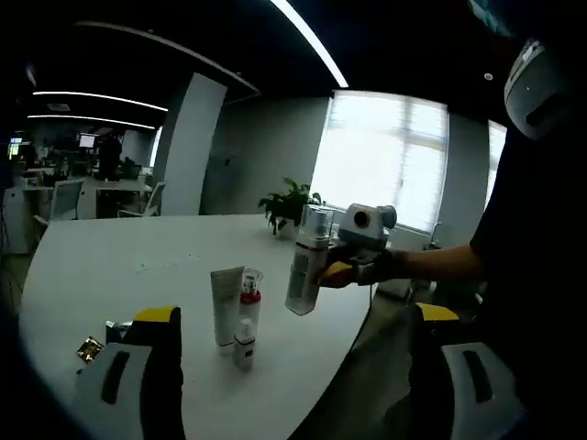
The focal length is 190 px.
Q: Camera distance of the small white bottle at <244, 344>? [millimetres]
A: 242
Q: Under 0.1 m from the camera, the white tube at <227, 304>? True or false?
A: false
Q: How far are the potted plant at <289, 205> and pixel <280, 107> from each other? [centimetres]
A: 270
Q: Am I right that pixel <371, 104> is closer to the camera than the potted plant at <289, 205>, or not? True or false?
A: false
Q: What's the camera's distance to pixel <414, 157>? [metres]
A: 2.06
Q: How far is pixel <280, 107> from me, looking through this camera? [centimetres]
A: 302
